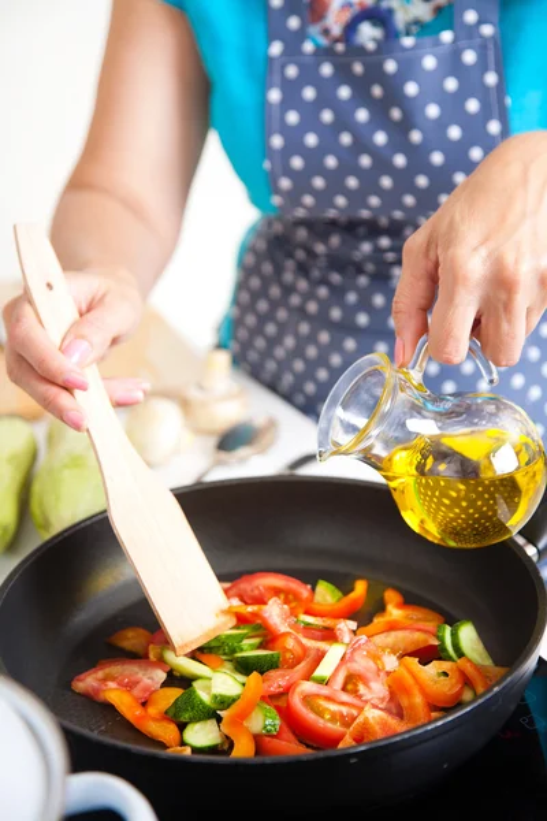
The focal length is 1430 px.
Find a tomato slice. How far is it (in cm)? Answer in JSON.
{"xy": [122, 678], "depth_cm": 81.4}
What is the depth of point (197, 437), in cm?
116.1
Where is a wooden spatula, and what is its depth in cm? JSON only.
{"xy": [130, 479], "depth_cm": 85.8}
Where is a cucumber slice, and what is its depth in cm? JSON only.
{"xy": [193, 704], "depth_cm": 77.1}
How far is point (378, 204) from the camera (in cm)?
106.7
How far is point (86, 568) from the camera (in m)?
0.908
